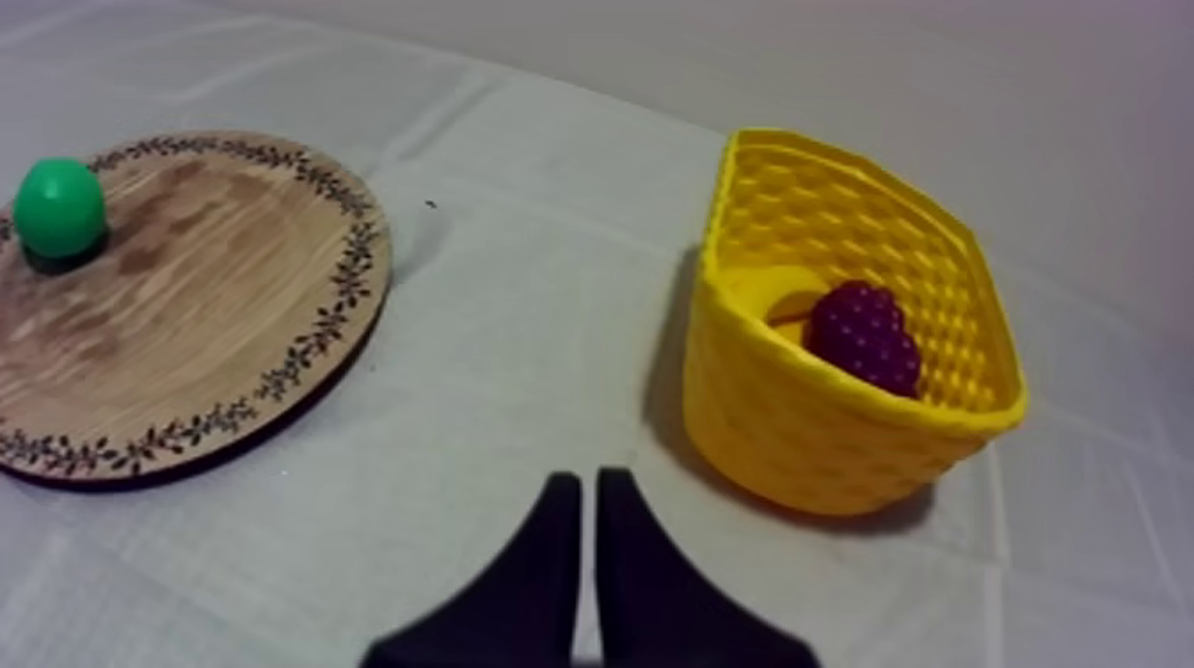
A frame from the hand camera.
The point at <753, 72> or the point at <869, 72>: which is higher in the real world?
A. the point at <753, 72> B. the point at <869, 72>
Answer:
B
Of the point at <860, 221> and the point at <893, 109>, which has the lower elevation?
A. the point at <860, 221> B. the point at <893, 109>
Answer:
A
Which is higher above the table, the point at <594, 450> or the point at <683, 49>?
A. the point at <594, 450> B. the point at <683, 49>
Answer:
B
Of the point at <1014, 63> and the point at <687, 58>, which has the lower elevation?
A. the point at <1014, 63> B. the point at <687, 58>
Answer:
B
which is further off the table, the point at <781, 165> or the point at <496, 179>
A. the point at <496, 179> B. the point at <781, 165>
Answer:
B
